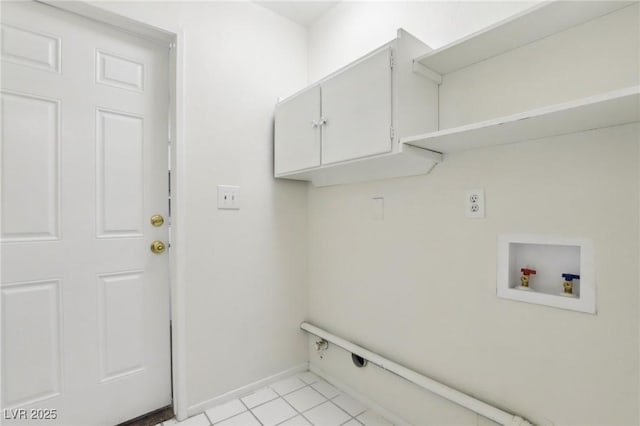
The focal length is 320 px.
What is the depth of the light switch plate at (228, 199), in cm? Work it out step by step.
Edges: (228, 185), (228, 210)
Real size ≈ 13.7 cm
Size in the image = 210 − 185 = 25 px
Distance from the camera = focal length × real size ÷ size in the image = 320 × 13.7 ÷ 25 = 175.4 cm
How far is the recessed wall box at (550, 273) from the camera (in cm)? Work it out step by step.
Edges: (496, 273), (595, 273)
Real size ≈ 34.8 cm
Size in the image = 595 − 496 = 99 px
Distance from the camera = focal length × real size ÷ size in the image = 320 × 34.8 ÷ 99 = 112.5 cm
